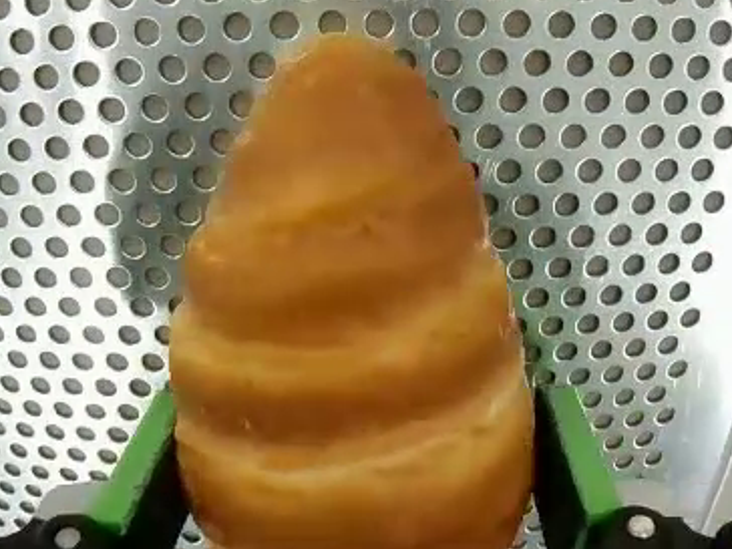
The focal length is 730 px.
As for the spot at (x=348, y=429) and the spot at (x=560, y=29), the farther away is the spot at (x=560, y=29).
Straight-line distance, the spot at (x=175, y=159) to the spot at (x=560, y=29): 7.5 centimeters.
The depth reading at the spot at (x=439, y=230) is 10.3 centimeters.
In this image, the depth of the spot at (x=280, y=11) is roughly 11.9 centimeters.
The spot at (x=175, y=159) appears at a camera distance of 13.2 centimeters.
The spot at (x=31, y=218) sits 13.8 centimeters from the camera.
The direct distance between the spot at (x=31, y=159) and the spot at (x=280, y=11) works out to 5.7 centimeters.
